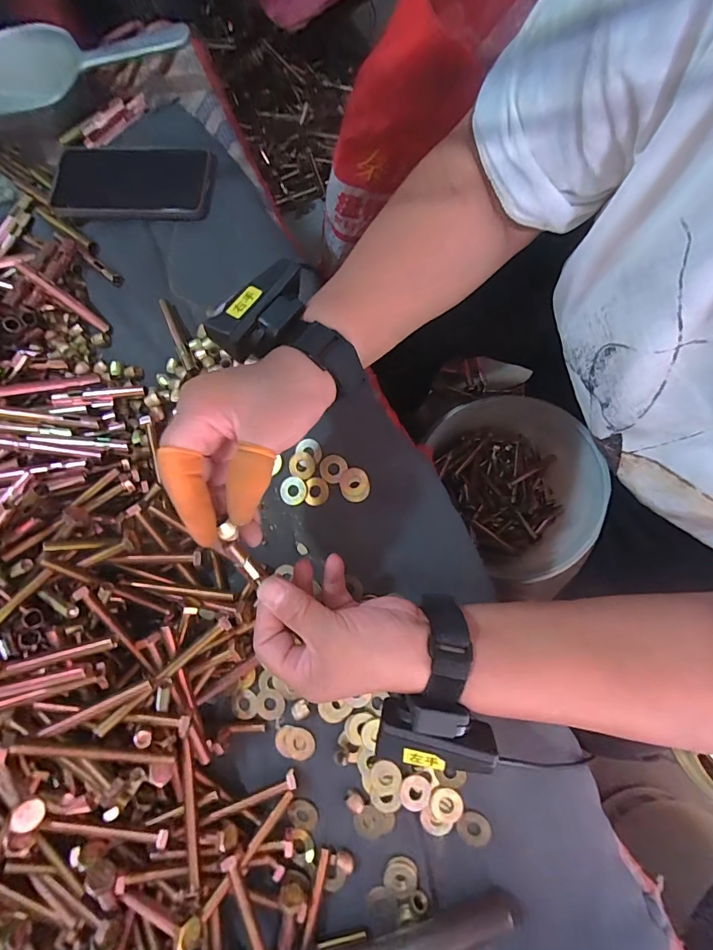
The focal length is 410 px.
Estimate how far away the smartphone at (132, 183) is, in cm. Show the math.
Edge pixels: (54, 183), (213, 183)
True size parallel to the image plane ≈ 16.3 cm
Size in the image = 213 − 54 = 159 px
Depth = focal length × true size / size in the image = 410 × 16.3 / 159 = 42.0 cm
